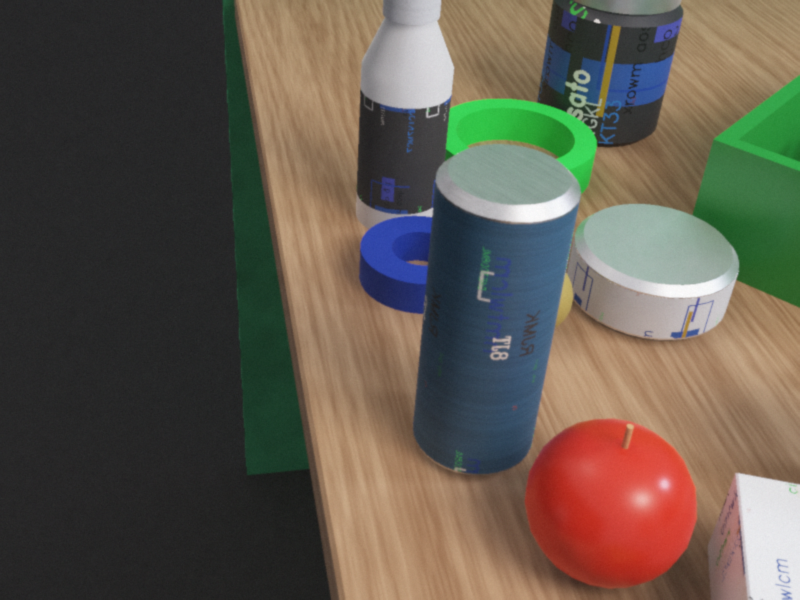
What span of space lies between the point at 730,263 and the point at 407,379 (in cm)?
17.7

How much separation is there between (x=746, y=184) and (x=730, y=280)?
0.061 m

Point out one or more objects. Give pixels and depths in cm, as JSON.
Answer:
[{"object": "can", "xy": [491, 304], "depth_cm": 35.6}]

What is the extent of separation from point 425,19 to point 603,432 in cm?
24.4

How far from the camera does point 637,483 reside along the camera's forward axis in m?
0.341

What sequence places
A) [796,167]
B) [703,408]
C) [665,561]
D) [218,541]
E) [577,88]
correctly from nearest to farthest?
1. [665,561]
2. [703,408]
3. [796,167]
4. [577,88]
5. [218,541]

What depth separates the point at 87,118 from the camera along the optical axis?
2.004m

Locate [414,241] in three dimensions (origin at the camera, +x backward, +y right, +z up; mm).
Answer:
(-535, 8, 32)

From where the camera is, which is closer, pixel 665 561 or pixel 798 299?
pixel 665 561

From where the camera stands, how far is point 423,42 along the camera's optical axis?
1.646 feet

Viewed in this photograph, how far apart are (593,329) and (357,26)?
0.421m

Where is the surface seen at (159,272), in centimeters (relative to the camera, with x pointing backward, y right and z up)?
(-158.8, -39.2, 4.5)

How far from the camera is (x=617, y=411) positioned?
0.453 m

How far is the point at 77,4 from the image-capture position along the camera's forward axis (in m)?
2.503

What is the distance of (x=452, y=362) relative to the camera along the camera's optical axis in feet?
1.242

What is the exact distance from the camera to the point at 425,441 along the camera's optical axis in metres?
0.413

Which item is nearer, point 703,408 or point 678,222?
point 703,408

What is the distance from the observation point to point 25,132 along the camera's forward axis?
1.941 metres
